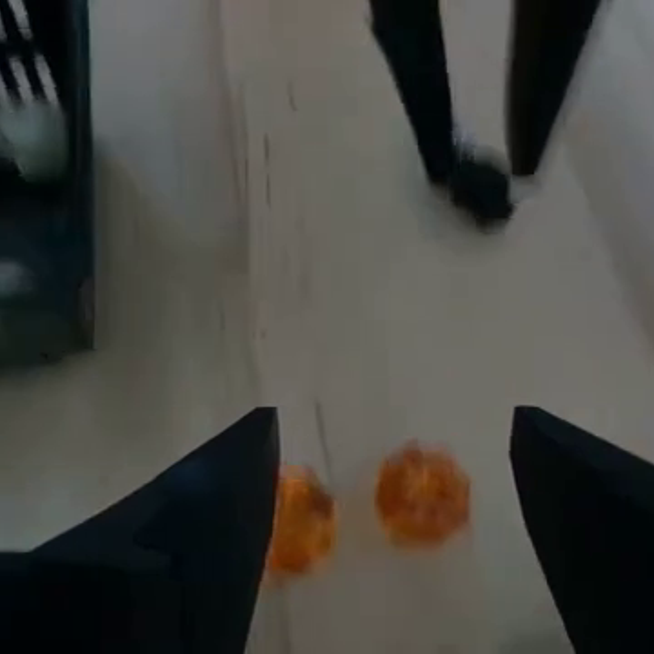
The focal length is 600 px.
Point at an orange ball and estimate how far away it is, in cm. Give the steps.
Location: (422, 489)
Endpoints: (421, 447), (421, 545)
Span in the image = 545 - 447 = 98 px
Actual span ≈ 2.3 cm
Distance = focal length · actual span / span in the image = 600 · 2.3 / 98 = 14.1 cm
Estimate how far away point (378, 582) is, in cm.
13.6
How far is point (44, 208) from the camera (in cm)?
17.7
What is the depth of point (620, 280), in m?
0.18
